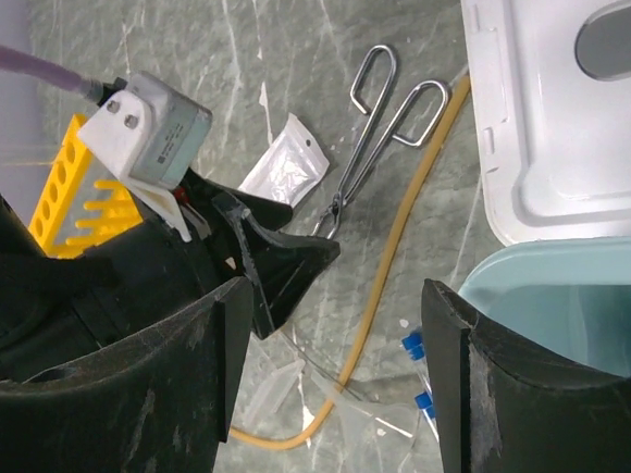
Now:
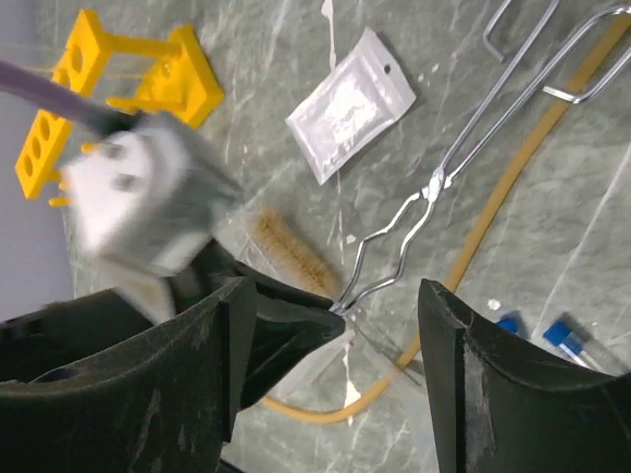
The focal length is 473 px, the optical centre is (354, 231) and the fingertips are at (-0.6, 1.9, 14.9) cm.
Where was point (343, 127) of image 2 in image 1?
[280, 190]
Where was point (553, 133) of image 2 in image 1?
[426, 182]
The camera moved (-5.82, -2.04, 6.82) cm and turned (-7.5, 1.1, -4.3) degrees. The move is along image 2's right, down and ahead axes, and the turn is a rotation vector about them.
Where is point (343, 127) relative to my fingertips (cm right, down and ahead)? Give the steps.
Same point in image 1: (280, 190)
Lens distortion: small
Corrected for the turn = (280, 190) rotated by (7.5, -1.1, 4.3) degrees = (275, 120)
Parallax in x = 275 - 343 = -68 px
Pixels from centre = 275 - 354 = -79 px
Depth = (focal length * move right - pixels from centre * move ahead) / parallax = (473 * (-5.82) - (-79) * 6.82) / (-68) = (-2752.86 - (-538.78)) / (-68) = -2214.08 / (-68) = 32.6 cm
Right of the camera = (x - centre x) * depth / focal length = (343 - 354) * 32.6 / 473 = -0.8 cm
Down from the camera = (y - centre y) * depth / focal length = (127 - 231) * 32.6 / 473 = -7.2 cm
From the fingertips = (right, down, depth) - fingertips = (-0.8, -7.2, 32.6) - (-0.6, 1.9, 14.9) = (-0.2, -9.1, 17.7) cm
Is that point where the fingertips would close? no
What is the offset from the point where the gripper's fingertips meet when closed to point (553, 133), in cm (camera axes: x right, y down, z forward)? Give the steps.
Same point in image 1: (426, 182)
Lens distortion: small
Corrected for the turn = (426, 182) rotated by (7.5, -1.1, 4.3) degrees = (424, 124)
Parallax in x = 424 - 553 = -129 px
Pixels from centre = 424 - 354 = 70 px
Depth = (focal length * move right - pixels from centre * move ahead) / parallax = (473 * (-5.82) - 70 * 6.82) / (-129) = (-2752.86 - 477.4) / (-129) = -3230.26 / (-129) = 25.0 cm
Right of the camera = (x - centre x) * depth / focal length = (553 - 354) * 25.0 / 473 = 10.5 cm
Down from the camera = (y - centre y) * depth / focal length = (133 - 231) * 25.0 / 473 = -5.2 cm
From the fingertips = (right, down, depth) - fingertips = (10.5, -5.2, 25.0) - (-0.6, 1.9, 14.9) = (11.1, -7.1, 10.1) cm
Is that point where the fingertips would close? no
